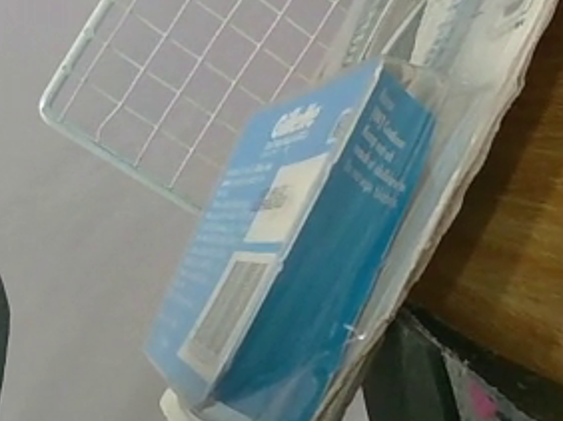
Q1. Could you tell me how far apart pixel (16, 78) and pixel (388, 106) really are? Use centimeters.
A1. From pixel (16, 78) to pixel (388, 106) it is 59.3 centimeters.

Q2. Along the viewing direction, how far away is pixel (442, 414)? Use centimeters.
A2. The z-distance from the camera to pixel (442, 414) is 10.3 centimeters.

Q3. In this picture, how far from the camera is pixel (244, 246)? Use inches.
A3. Seen from the camera, pixel (244, 246) lies at a depth of 5.4 inches.

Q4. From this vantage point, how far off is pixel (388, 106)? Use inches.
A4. The distance between the lens and pixel (388, 106) is 5.1 inches.

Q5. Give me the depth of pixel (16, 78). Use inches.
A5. In this image, the depth of pixel (16, 78) is roughly 26.0 inches.

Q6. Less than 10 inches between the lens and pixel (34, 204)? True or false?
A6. false

